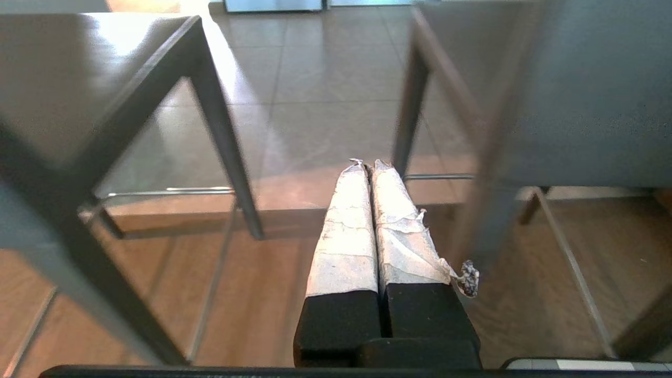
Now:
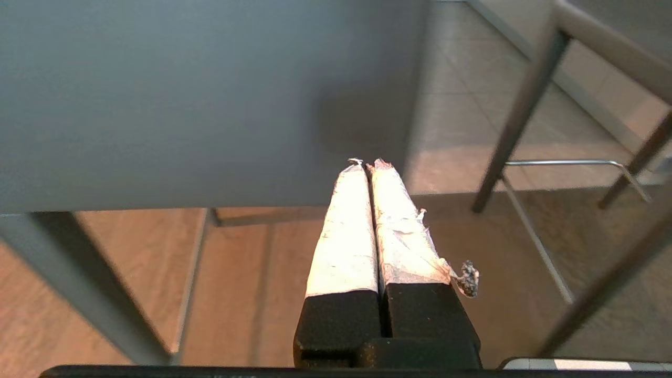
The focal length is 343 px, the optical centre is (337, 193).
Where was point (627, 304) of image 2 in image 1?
[524, 328]
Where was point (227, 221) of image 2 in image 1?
[130, 233]
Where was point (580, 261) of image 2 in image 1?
[486, 280]
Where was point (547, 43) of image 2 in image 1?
[411, 55]
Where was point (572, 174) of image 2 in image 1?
hidden
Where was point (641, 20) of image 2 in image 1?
[470, 35]
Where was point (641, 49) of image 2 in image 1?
[447, 67]
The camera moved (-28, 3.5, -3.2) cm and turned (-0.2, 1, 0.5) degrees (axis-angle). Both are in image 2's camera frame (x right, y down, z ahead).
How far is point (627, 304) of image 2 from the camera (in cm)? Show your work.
In image 1: (524, 328)
Lens distortion: small
Corrected for the turn = (524, 328) rotated by (0.2, -1, -0.5) degrees = (517, 324)
Parallax in x = 517 - 627 = -110 px
Pixels from centre = 517 - 337 = 180 px
Depth = (focal length * move right - pixels from centre * move ahead) / parallax = (343 * (-28) - 180 * (-3.2)) / (-110) = (-9604 - (-576)) / (-110) = -9028 / (-110) = 82.1 cm
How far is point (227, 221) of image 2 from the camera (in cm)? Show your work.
In image 1: (130, 233)
Lens distortion: small
Corrected for the turn = (130, 233) rotated by (0.2, -1, -0.5) degrees = (122, 234)
Parallax in x = 122 - 227 = -105 px
Pixels from centre = 122 - 337 = -215 px
Depth = (focal length * move right - pixels from centre * move ahead) / parallax = (343 * (-28) - (-215) * (-3.2)) / (-105) = (-9604 - 688) / (-105) = -10292 / (-105) = 98.0 cm
